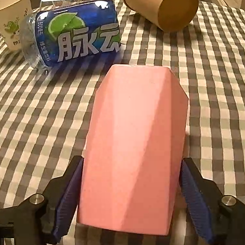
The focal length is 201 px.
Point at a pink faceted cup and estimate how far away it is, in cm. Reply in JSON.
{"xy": [136, 147], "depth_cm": 9.6}
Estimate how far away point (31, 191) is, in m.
0.131
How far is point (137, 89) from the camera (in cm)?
11.2
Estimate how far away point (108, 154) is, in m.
0.097
